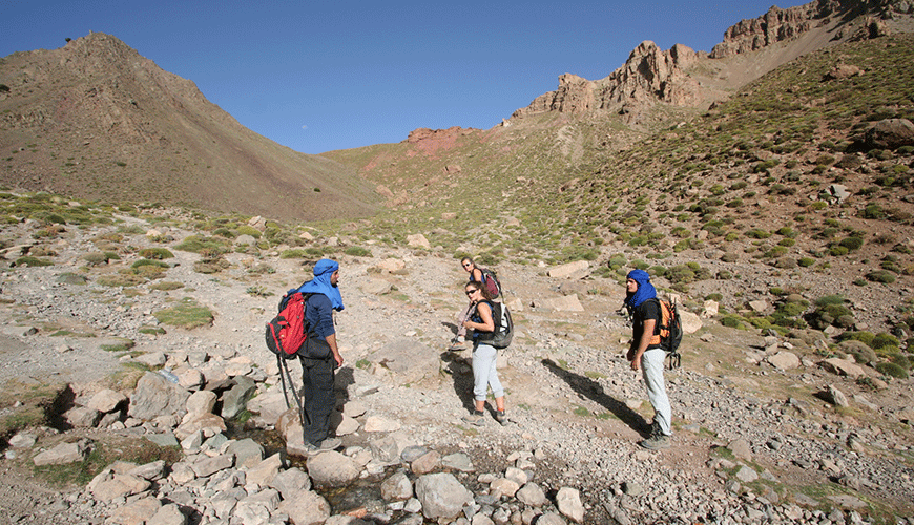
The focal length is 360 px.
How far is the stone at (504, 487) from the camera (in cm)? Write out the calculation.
Opposite edges: (489, 488), (519, 487)
True span ~ 36.9 cm
Apparent span = sqrt((519 - 489)**2 + (488 - 487)**2) = 30 px
Depth = focal length * true span / apparent span = 360 * 36.9 / 30 = 442.8 cm
